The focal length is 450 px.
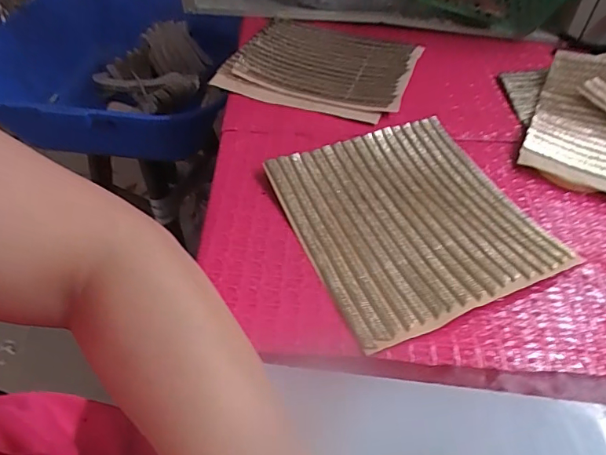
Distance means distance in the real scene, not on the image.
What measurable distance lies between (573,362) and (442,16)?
0.514m

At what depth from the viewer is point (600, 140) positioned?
48.2 centimetres

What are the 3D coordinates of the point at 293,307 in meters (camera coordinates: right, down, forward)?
(-0.008, 0.062, 0.352)

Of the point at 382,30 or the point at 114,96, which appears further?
the point at 114,96

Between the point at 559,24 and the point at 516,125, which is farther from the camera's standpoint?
the point at 559,24

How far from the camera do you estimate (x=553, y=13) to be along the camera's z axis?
62.7cm

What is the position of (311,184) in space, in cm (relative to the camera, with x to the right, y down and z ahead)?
(0.8, -4.0, 42.9)

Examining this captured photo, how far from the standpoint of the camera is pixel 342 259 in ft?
1.260

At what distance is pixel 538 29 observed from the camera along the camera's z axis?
0.643 m

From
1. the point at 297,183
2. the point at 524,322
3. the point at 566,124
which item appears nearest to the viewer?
the point at 524,322

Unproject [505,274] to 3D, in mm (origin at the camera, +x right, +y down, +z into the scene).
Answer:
(165, 38, 370)

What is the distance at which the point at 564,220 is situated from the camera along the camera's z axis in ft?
1.408

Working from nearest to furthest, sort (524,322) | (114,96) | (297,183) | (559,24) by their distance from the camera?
(524,322)
(297,183)
(559,24)
(114,96)

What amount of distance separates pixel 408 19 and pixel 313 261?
46.3cm

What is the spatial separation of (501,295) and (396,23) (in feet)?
1.555

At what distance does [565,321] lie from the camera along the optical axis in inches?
13.96

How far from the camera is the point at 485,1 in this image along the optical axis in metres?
0.612

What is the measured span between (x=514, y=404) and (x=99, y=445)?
321 millimetres

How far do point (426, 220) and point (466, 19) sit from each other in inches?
15.91

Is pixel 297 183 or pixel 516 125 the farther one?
pixel 516 125

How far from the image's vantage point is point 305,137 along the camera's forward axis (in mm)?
486

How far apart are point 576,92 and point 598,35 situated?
0.660 feet

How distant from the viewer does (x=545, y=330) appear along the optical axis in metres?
0.348
